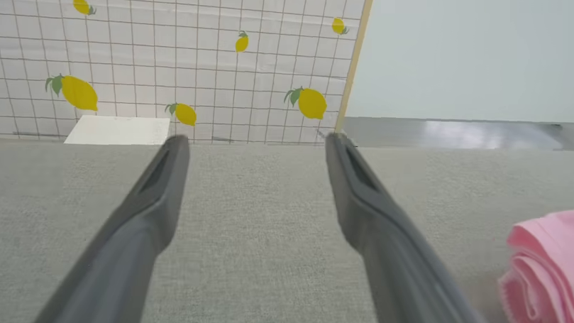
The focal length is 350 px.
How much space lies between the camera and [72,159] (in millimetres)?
325

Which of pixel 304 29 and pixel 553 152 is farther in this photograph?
pixel 304 29

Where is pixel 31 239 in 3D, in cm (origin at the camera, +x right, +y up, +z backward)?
(-18.4, -5.8, -23.3)

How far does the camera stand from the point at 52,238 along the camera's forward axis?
23.8cm

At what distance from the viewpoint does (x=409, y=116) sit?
1.221 metres

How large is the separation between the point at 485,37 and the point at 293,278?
45.62 inches

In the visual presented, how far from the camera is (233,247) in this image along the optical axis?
0.262 metres

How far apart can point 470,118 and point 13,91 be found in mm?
1404

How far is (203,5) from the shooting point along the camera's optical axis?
2.357 feet

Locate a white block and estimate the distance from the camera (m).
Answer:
[118,130], 0.774 m

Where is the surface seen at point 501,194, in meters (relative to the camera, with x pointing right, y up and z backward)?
(0.223, -0.033, -0.393)

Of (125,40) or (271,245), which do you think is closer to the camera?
(271,245)

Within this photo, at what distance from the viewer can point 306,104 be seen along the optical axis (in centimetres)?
91.9

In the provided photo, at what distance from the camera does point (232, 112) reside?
34.87 inches

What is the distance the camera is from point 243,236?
0.274m

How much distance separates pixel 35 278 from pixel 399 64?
1.091m

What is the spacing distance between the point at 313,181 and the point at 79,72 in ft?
2.212
